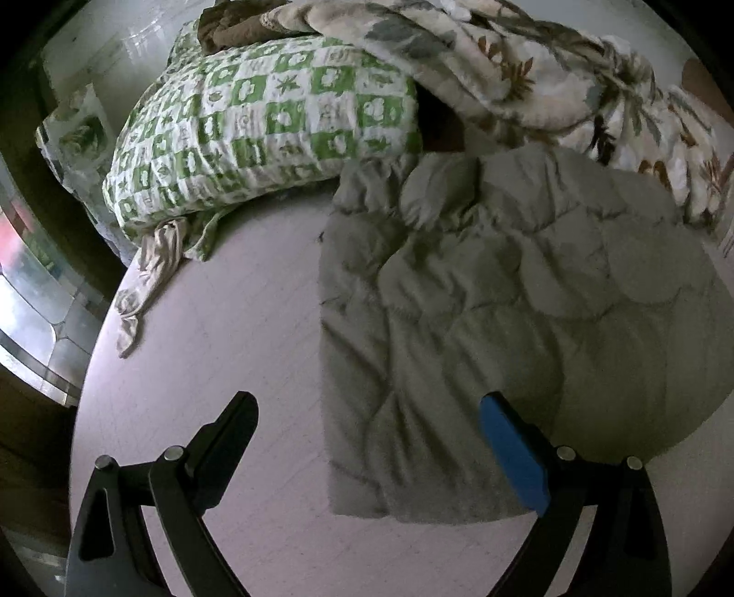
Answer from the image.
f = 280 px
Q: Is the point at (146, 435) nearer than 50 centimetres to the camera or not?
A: Yes
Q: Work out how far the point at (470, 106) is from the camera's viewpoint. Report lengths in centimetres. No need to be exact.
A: 25
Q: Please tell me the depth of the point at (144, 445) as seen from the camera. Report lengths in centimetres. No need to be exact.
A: 23
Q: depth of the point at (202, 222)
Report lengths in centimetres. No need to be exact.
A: 37
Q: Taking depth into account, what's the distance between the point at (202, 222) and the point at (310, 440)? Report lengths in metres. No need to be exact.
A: 0.36
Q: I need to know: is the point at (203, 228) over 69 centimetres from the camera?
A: No
